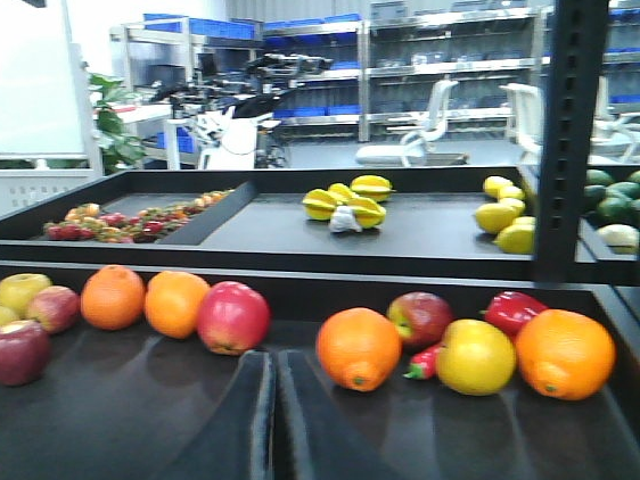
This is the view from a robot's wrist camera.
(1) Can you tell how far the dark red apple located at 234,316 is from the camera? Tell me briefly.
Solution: 70.5 cm from the camera.
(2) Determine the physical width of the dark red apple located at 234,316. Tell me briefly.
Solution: Somewhere near 9.1 cm.
